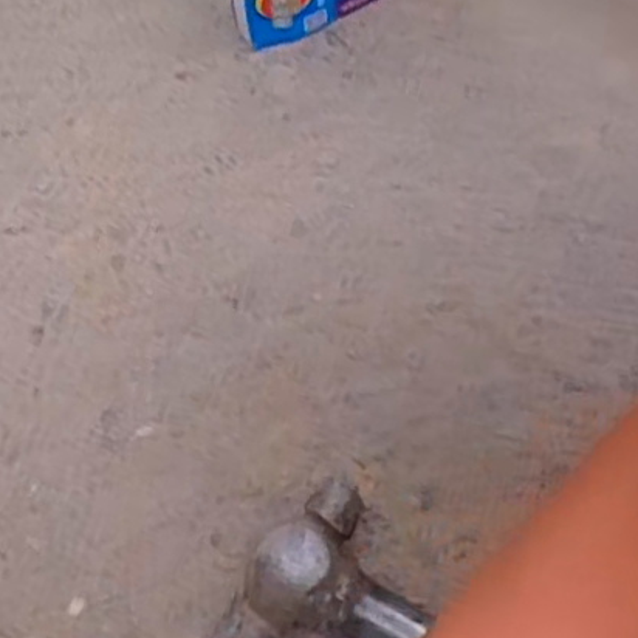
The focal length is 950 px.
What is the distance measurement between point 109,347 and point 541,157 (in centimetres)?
31.3

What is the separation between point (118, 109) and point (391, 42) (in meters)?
0.202

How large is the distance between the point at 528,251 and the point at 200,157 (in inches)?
9.12

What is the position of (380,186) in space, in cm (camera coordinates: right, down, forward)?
(4.1, -9.0, 64.3)

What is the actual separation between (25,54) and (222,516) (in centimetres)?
37.0

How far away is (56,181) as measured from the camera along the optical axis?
658mm

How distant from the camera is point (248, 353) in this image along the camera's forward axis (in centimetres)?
60.3

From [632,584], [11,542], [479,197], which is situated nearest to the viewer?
[632,584]

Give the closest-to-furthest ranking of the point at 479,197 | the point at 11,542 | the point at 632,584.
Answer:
the point at 632,584 → the point at 11,542 → the point at 479,197

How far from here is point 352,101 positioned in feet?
2.187

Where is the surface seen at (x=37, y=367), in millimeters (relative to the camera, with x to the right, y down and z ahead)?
(-173, 29, 607)

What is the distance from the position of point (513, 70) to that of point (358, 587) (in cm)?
37.0

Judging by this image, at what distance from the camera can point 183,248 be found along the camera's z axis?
636 mm

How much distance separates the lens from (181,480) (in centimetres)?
57.4

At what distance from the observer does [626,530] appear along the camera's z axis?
0.973 feet

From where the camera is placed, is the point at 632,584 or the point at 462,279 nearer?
the point at 632,584

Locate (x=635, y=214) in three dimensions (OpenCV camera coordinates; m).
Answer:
(0.210, -0.069, 0.618)

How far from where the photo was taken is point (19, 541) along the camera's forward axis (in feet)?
1.855

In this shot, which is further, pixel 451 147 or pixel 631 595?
pixel 451 147

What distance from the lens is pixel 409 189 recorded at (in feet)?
2.099

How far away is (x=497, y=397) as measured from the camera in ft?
1.911

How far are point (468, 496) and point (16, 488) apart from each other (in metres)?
0.263

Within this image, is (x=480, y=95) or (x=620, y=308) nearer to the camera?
(x=620, y=308)
